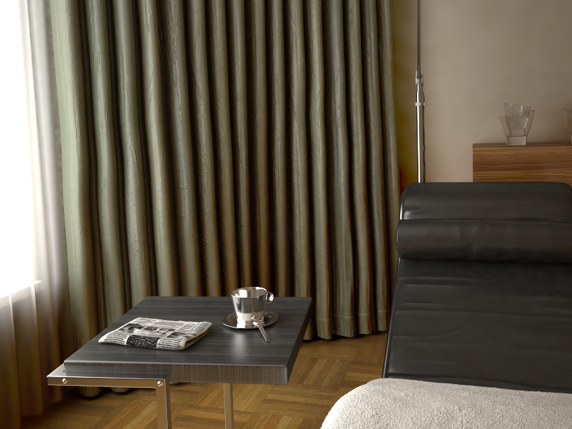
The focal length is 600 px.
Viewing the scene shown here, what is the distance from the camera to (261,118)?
2.56 metres

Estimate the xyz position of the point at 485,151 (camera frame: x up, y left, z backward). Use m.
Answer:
(0.27, -0.86, -2.52)

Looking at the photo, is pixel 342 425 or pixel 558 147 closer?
pixel 342 425

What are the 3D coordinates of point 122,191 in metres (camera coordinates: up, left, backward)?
(0.09, 0.64, -2.35)

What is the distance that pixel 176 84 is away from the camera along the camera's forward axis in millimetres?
2320

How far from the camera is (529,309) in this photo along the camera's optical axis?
1.76 metres

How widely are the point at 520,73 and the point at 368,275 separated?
1227mm

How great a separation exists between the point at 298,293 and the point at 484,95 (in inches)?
52.5

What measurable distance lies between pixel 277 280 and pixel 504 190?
1147 mm

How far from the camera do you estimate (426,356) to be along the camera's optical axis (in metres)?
1.71

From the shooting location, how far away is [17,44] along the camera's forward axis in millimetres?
2063

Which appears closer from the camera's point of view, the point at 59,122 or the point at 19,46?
the point at 19,46

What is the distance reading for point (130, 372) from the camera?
1375 mm

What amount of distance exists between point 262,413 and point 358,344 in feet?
2.42

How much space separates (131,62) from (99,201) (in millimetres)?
540

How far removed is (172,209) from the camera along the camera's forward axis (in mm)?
2430

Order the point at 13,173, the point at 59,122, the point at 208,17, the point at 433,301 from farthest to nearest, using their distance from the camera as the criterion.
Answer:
1. the point at 208,17
2. the point at 59,122
3. the point at 13,173
4. the point at 433,301

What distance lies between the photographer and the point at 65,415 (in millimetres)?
2250

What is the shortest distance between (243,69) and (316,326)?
1.25 metres

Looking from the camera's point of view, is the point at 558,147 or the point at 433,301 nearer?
the point at 433,301

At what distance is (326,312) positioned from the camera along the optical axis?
2802 mm

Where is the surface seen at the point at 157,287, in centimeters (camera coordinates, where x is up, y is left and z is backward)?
(-29, 51, -240)

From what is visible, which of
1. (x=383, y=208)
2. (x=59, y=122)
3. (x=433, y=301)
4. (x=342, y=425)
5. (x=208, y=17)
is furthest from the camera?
(x=383, y=208)
